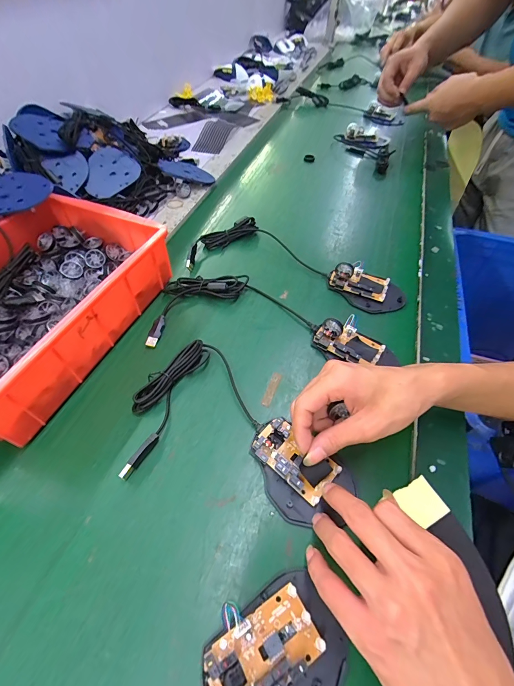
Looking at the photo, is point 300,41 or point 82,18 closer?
point 82,18

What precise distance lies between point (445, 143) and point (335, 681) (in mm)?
936

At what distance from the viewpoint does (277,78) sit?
3.298ft

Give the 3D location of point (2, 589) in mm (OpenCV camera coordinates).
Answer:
(-202, 196, 248)

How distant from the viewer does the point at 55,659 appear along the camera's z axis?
0.226 m

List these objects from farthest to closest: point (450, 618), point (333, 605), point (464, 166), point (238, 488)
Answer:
point (464, 166)
point (238, 488)
point (333, 605)
point (450, 618)

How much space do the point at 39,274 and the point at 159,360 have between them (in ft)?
0.686

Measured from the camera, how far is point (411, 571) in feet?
0.617

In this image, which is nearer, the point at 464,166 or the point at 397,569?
the point at 397,569

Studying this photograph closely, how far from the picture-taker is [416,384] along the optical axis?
0.867 feet

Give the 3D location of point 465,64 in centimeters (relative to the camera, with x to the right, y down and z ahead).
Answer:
(61.9, -82.8, 93.1)

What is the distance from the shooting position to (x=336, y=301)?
1.444 feet

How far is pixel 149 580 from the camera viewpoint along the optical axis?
0.253 m

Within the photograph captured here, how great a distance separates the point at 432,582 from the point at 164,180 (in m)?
0.660

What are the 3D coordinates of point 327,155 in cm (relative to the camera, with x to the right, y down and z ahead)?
(16.4, -43.5, 72.7)

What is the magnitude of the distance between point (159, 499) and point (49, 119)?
0.595 metres

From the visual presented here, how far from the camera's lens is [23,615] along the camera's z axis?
0.240 metres

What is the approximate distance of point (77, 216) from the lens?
0.439 meters

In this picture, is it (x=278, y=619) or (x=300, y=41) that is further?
(x=300, y=41)

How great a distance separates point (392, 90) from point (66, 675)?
1013 millimetres

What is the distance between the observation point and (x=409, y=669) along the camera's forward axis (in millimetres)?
174

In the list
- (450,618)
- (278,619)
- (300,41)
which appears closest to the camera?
(450,618)

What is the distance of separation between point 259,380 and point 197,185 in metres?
0.448
